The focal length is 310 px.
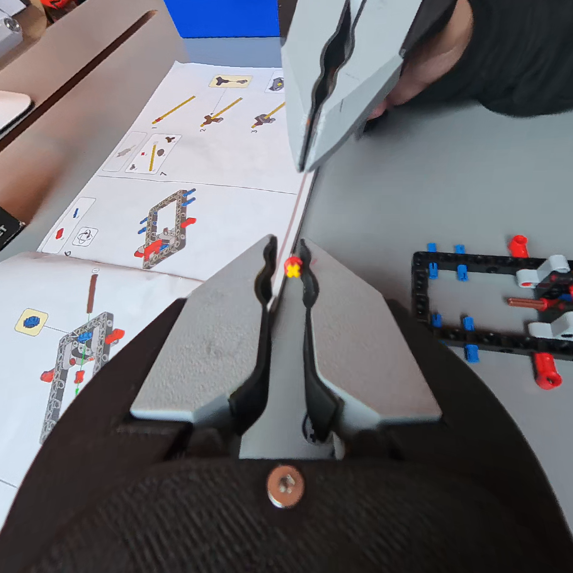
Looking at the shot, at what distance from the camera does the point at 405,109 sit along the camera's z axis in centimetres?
26.7

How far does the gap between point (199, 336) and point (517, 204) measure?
0.746ft

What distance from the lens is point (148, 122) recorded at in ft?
0.98

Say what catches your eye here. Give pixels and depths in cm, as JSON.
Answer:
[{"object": "black frame assembly", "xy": [556, 285], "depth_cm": 16.0}, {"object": "red bush", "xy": [292, 266], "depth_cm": 12.7}, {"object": "open instruction booklet", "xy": [199, 158], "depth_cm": 26.2}]

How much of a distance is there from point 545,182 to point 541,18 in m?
0.12

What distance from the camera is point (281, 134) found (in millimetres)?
266

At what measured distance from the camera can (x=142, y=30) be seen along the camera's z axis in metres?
0.42

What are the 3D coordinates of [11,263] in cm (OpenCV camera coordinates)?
(-18.7, -1.7, 21.2)

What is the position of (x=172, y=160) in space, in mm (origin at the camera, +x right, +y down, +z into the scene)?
(-101, -112, 267)

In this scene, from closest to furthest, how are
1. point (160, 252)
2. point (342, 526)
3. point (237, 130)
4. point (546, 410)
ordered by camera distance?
point (342, 526) → point (546, 410) → point (160, 252) → point (237, 130)

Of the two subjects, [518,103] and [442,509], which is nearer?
[442,509]

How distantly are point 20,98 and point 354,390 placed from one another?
502mm

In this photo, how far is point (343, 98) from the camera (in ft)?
0.44

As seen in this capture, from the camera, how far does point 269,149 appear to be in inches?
10.16

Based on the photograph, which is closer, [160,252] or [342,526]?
[342,526]

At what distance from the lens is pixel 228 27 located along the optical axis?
361 mm

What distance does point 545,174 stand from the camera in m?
0.21

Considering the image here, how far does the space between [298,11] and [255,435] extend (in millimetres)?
214
